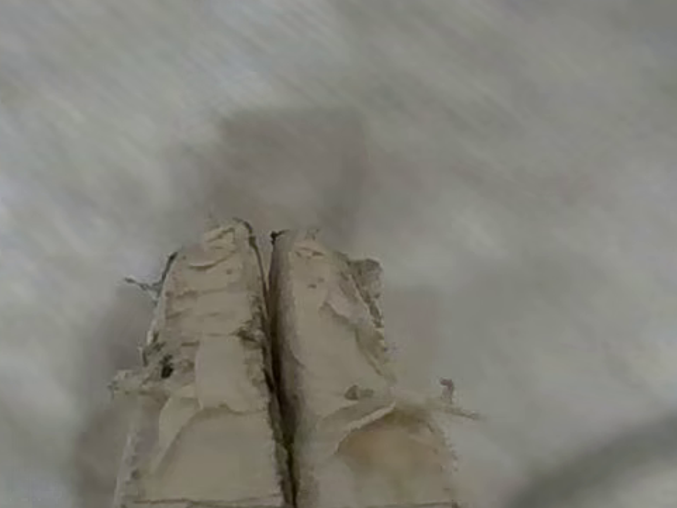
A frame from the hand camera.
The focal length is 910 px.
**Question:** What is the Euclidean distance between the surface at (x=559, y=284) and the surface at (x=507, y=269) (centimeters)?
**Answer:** 2.0 centimeters

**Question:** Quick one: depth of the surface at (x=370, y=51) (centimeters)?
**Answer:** 29.2 centimeters

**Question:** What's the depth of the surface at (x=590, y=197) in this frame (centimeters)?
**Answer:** 32.1 centimeters

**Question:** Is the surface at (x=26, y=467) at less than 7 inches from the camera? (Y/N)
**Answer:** N

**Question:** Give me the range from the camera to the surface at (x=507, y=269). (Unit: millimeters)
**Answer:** 335 millimeters

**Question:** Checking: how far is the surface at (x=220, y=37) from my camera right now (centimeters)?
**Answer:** 28.6 centimeters

